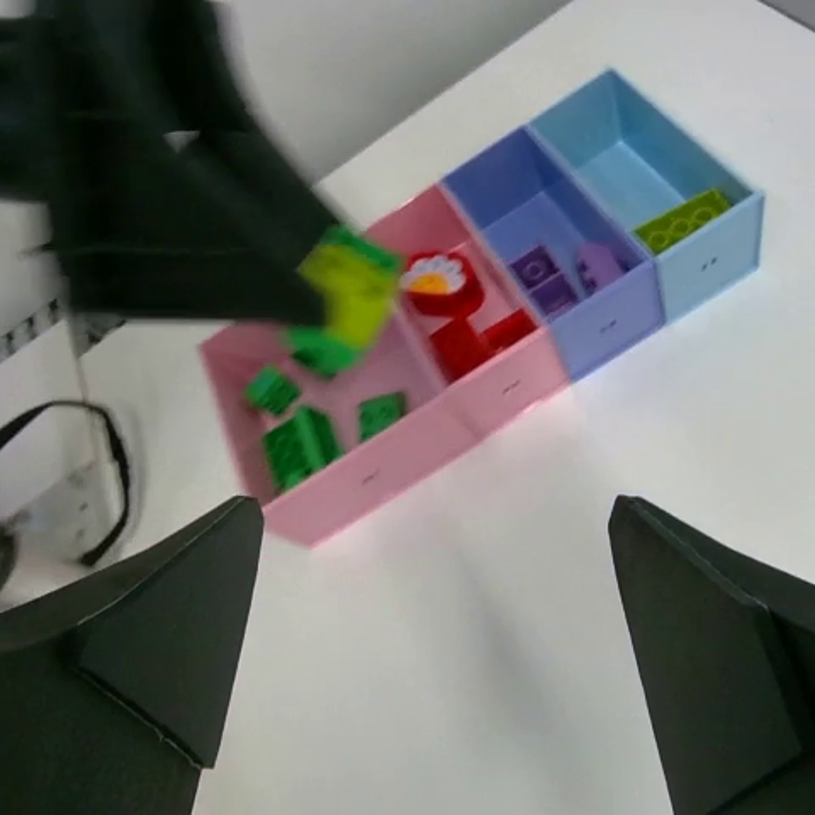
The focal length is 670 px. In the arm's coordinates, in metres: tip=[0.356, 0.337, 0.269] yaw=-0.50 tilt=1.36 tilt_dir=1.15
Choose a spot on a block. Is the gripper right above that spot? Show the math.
Block: pixel (379, 411)
Spot straight below the gripper: (608, 670)
Offset right in the image ≈ -0.140 m
Offset up in the image ≈ 0.182 m
Image right, in the arm's axes = (cos(yaw), sin(yaw)) = (cos(-0.50), sin(-0.50)) = (0.878, -0.479)
Image up, in the arm's axes = (-sin(yaw), cos(yaw)) = (0.479, 0.878)
Move = offset right × image right + offset up × image up = -0.140 × (0.878, -0.479) + 0.182 × (0.479, 0.878) = (-0.036, 0.227) m
New position = tip + move = (0.356, 0.337) + (-0.036, 0.227) = (0.320, 0.564) m
Length of the move = √((-0.036)² + 0.227²) = 0.230 m
Lined up (within 0.02 m)? 0.230 ≥ 0.02, so no
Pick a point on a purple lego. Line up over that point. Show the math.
Purple lego: pixel (598, 267)
Spot straight below the gripper: (608, 670)
Offset right in the image ≈ 0.030 m
Offset up in the image ≈ 0.254 m
Image right, in the arm's axes = (cos(yaw), sin(yaw)) = (cos(-0.50), sin(-0.50)) = (0.878, -0.479)
Image up, in the arm's axes = (-sin(yaw), cos(yaw)) = (0.479, 0.878)
Move = offset right × image right + offset up × image up = 0.030 × (0.878, -0.479) + 0.254 × (0.479, 0.878) = (0.148, 0.209) m
New position = tip + move = (0.356, 0.337) + (0.148, 0.209) = (0.504, 0.546) m
Length of the move = √(0.148² + 0.209²) = 0.256 m
Lined up before the move (within 0.02 m)? 0.256 ≥ 0.02, so no
